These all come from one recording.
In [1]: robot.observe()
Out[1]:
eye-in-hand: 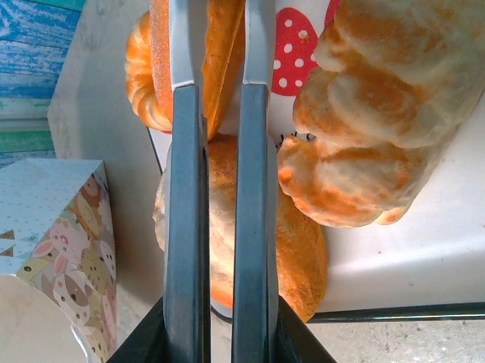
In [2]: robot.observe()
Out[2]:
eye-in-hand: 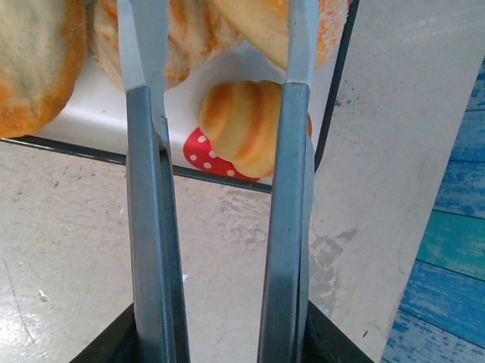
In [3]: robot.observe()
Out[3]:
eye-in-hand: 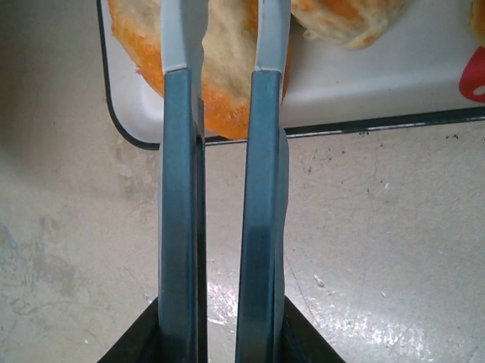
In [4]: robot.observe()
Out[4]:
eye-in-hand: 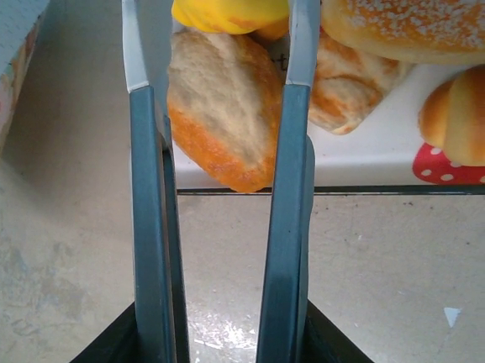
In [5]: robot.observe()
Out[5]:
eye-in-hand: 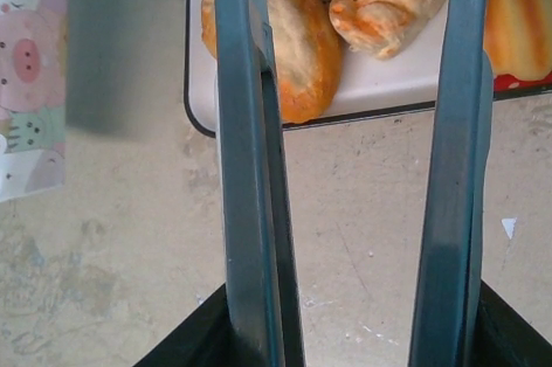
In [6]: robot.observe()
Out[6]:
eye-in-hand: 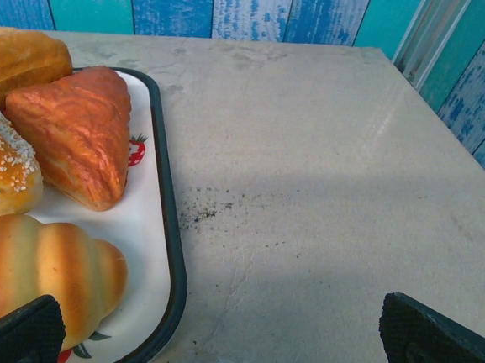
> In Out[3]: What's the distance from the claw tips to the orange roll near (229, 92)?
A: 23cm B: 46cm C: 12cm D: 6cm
C: 12cm
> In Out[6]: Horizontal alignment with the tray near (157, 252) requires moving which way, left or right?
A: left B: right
A: left
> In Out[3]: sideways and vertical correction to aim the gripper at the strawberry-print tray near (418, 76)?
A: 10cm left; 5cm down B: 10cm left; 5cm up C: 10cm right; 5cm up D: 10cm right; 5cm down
C: 10cm right; 5cm up
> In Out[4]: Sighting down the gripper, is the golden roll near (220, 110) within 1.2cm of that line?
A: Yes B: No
B: No
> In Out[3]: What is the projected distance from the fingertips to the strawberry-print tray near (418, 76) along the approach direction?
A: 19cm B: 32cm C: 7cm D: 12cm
D: 12cm
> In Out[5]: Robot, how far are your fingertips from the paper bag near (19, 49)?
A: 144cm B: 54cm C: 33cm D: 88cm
C: 33cm
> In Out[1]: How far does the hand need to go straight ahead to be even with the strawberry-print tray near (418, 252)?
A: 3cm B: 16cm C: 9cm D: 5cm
D: 5cm
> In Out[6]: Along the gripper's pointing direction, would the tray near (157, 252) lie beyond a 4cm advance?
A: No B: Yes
B: Yes
